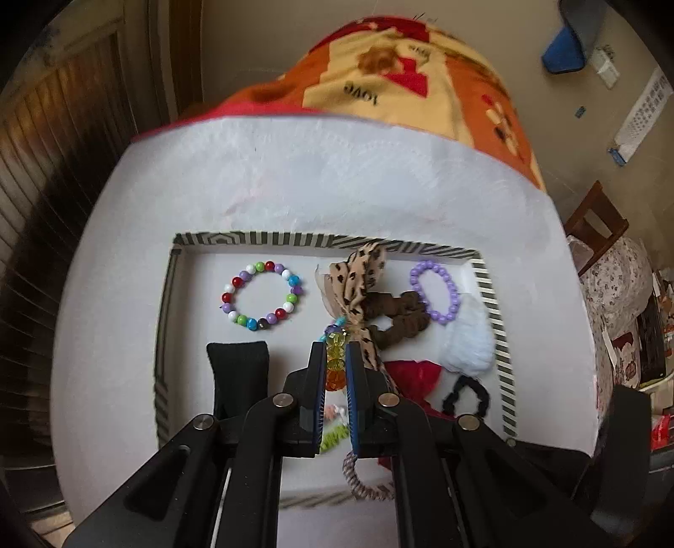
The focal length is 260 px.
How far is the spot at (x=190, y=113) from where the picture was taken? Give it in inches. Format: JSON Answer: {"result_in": 12.0}
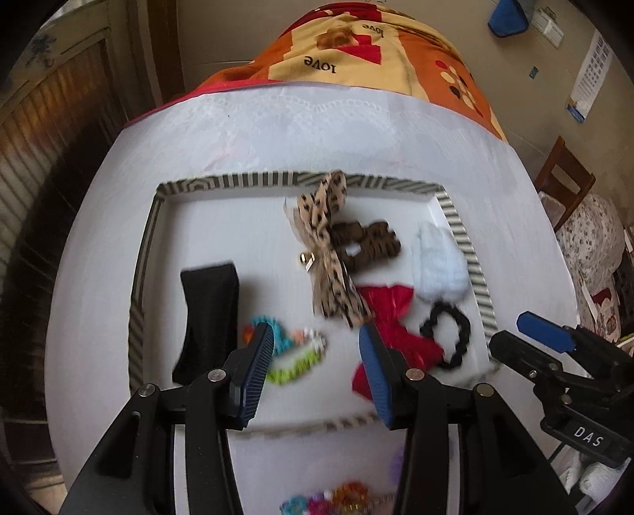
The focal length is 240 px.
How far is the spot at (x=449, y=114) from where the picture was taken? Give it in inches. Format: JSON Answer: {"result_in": 12.1}
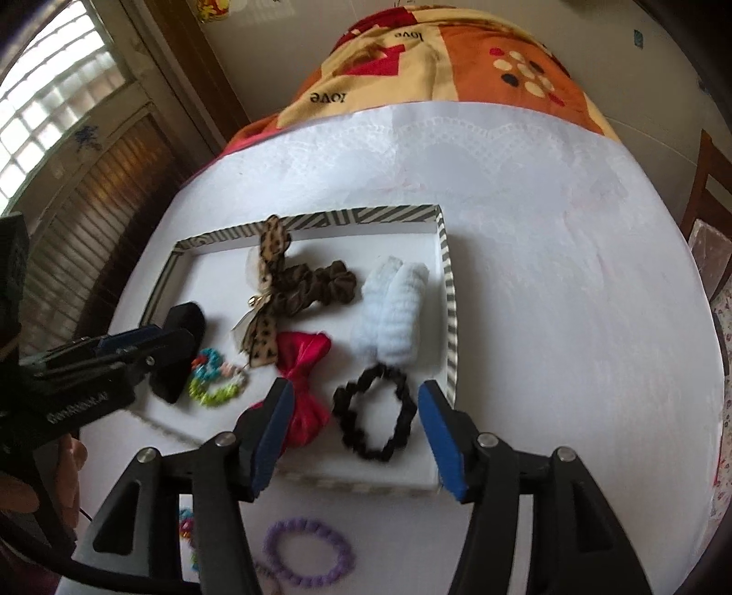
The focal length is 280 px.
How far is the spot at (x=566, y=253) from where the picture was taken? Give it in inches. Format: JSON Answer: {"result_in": 8.4}
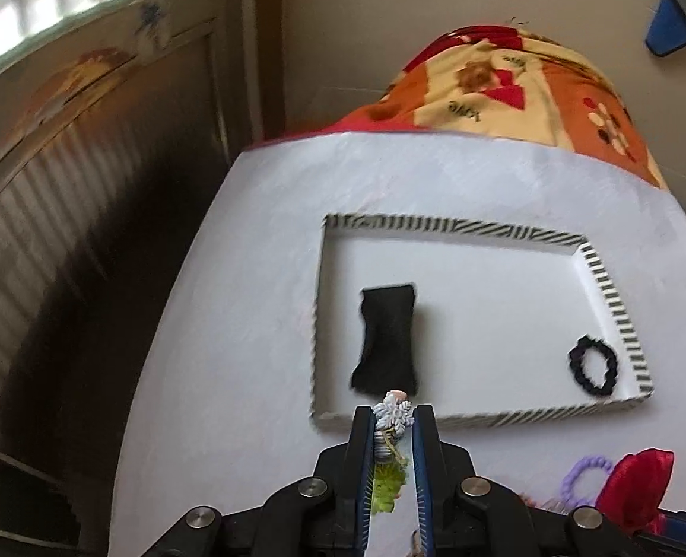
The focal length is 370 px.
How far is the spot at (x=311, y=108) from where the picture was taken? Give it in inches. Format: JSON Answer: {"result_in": 32.3}
